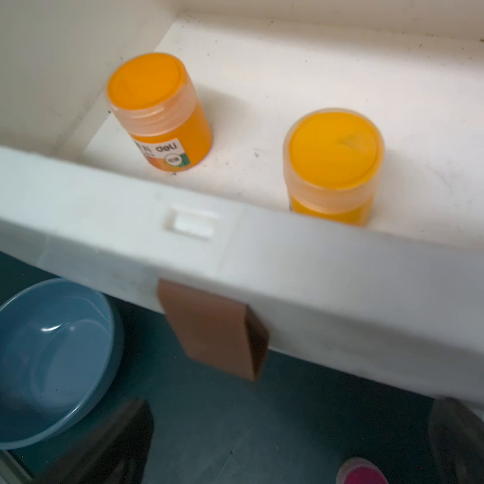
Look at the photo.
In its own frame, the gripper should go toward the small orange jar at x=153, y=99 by 6 centimeters left and 9 centimeters up.
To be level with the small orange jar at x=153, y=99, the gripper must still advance 8 centimeters.
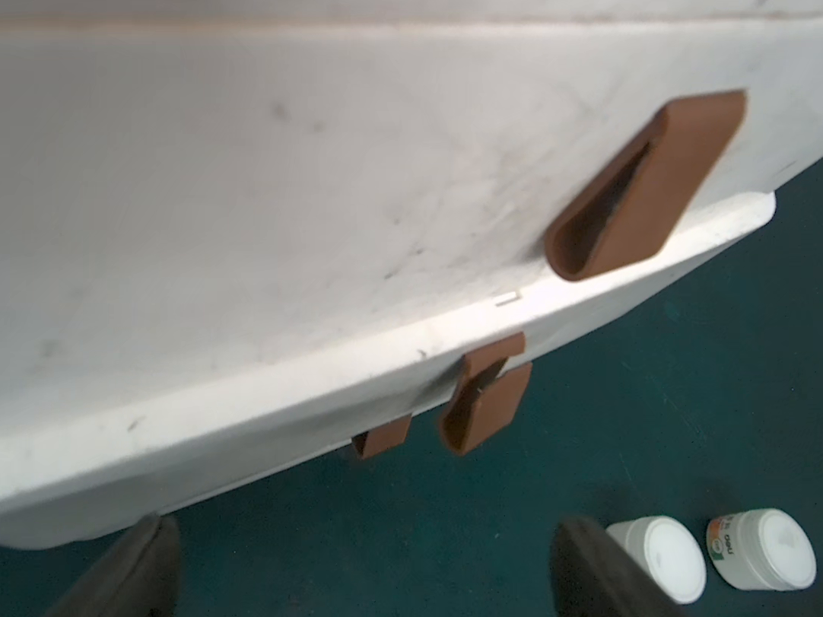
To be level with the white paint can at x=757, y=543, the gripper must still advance 10 centimeters.
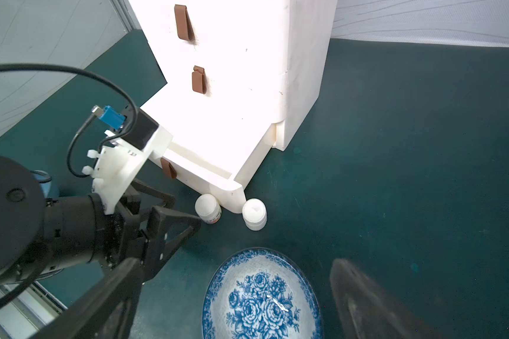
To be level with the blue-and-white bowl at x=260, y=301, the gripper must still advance 8 centimeters.
